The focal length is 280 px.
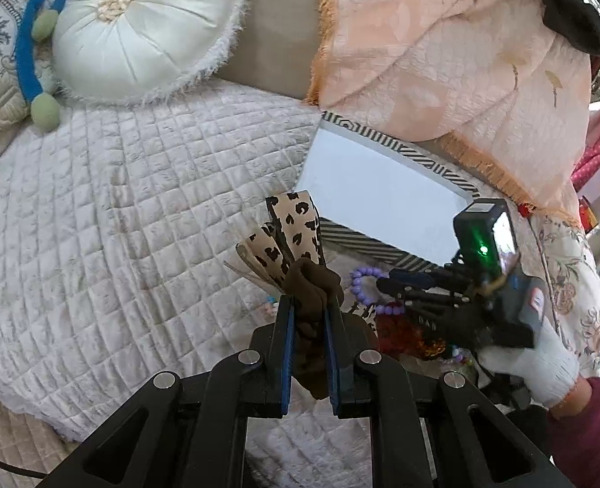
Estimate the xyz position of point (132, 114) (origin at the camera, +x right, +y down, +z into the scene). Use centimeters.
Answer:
(-27.0, -20.5, 34.6)

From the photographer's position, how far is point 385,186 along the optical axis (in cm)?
40.5

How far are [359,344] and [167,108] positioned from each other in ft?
1.48

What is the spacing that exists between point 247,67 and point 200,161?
0.29 m

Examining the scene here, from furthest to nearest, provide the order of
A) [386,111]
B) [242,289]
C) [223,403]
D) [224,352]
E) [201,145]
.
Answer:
[386,111]
[201,145]
[242,289]
[224,352]
[223,403]

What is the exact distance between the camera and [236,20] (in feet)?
1.08

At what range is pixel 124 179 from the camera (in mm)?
287

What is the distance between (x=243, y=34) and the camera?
415mm

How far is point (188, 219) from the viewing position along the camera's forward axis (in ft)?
0.94

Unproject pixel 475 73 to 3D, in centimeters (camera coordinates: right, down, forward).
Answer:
(33.4, -32.6, 37.1)

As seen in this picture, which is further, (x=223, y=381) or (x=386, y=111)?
(x=386, y=111)

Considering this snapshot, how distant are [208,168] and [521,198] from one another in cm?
76.5

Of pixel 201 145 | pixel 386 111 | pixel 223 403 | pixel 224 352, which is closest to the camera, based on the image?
pixel 223 403

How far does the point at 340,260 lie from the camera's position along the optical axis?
12.42 inches

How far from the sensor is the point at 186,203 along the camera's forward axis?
29.8cm

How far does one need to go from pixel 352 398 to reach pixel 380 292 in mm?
254

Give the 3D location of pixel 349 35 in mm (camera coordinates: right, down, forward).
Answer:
(80, -347, 355)

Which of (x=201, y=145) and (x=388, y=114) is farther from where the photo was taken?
(x=388, y=114)

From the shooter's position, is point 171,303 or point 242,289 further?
point 242,289

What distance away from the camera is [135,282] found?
231 millimetres

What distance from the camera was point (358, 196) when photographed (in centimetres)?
37.7

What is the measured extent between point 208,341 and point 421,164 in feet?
1.43

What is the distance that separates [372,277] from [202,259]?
19.1 cm
